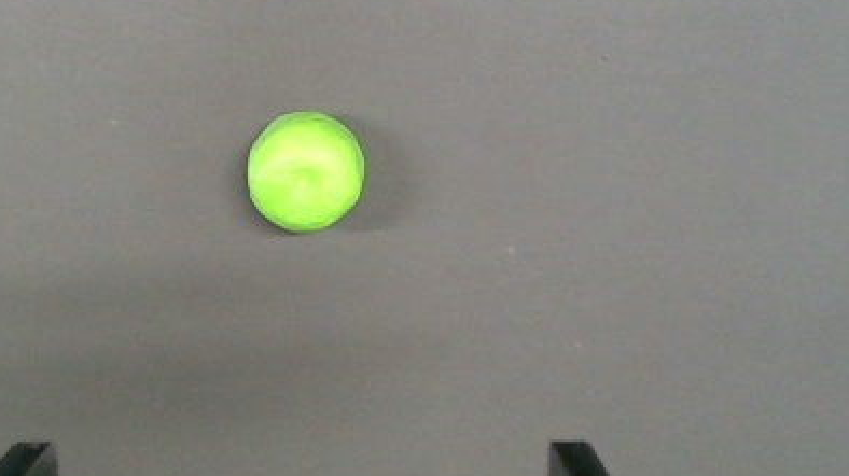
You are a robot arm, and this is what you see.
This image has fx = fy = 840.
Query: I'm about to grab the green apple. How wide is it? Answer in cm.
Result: 7.5cm
